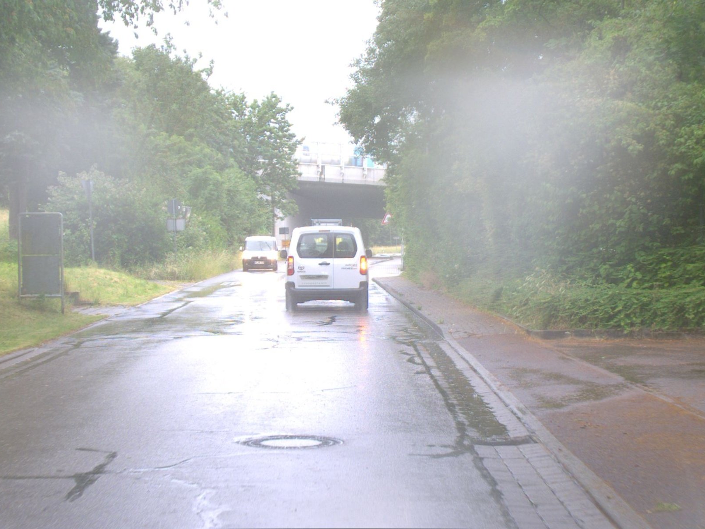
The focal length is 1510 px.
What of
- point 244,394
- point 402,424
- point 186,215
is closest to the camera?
point 402,424

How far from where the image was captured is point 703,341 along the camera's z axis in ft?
67.2

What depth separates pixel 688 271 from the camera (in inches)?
869

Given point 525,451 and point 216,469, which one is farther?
point 525,451

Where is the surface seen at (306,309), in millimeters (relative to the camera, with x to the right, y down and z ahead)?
(-962, 936, 31580)

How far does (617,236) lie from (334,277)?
9.91 metres

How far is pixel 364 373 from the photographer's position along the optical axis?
17115 mm

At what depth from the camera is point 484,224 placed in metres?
35.9

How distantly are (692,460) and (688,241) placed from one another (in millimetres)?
13090

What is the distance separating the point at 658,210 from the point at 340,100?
20.8 meters

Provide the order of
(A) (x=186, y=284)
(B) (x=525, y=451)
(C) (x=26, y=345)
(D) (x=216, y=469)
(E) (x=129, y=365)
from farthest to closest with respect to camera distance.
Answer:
(A) (x=186, y=284) → (C) (x=26, y=345) → (E) (x=129, y=365) → (B) (x=525, y=451) → (D) (x=216, y=469)

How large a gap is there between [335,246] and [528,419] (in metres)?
19.0

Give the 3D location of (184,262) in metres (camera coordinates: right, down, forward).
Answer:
(-6.36, -0.07, 57.05)

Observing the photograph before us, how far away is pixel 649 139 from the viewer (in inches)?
875

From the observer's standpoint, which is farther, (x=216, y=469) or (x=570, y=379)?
(x=570, y=379)

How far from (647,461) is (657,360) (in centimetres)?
809

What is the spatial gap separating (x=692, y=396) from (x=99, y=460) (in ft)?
19.5

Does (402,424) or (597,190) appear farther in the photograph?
(597,190)

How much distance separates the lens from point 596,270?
22952mm

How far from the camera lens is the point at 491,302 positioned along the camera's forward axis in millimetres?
29781

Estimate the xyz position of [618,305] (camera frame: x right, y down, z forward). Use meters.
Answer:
(3.83, 0.59, 21.80)

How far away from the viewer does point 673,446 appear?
1081 cm

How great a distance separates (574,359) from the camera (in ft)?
60.1
